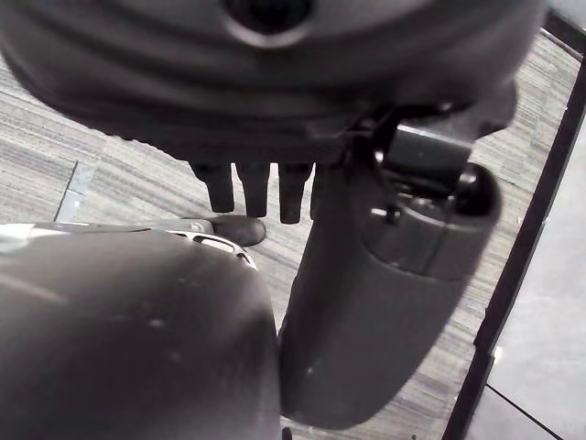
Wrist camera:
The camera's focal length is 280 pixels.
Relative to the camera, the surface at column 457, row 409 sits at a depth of 723mm.
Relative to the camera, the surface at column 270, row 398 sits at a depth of 72mm.
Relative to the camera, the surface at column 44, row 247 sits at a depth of 88mm.
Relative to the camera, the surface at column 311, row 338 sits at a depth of 68mm.
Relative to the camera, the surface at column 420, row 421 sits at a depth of 720mm.
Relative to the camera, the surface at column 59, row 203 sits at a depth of 577mm.
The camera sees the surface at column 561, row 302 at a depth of 596mm.
